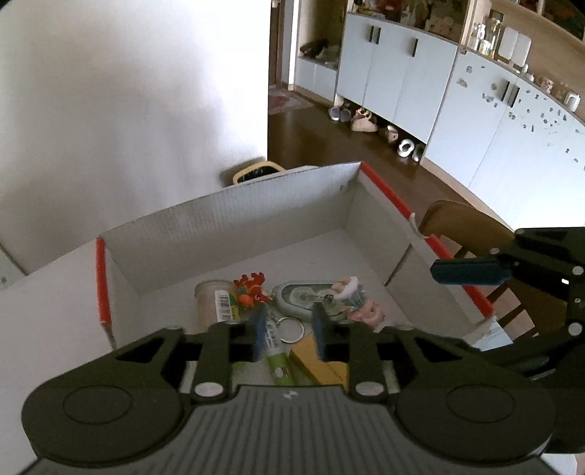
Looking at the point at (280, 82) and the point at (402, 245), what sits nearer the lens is the point at (402, 245).
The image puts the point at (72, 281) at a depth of 0.9 ft.
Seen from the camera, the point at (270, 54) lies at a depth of 7.2 ft.
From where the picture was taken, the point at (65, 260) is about 0.9 ft away.
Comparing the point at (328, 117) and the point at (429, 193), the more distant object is the point at (328, 117).
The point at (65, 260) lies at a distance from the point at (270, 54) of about 8.8 ft.
